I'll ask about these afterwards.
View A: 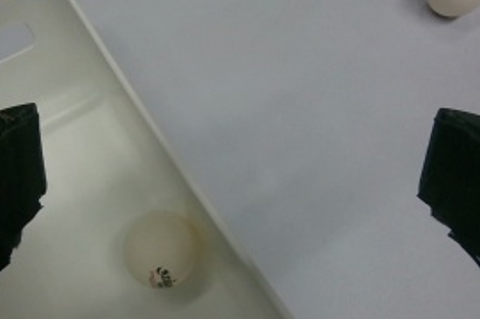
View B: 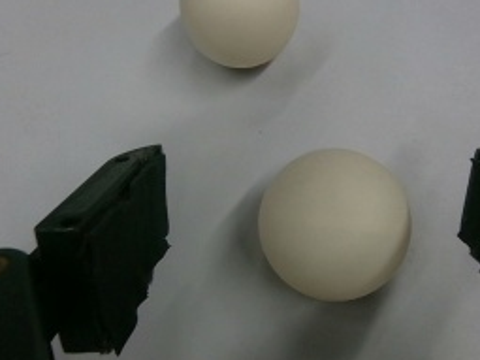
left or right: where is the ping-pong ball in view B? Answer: right
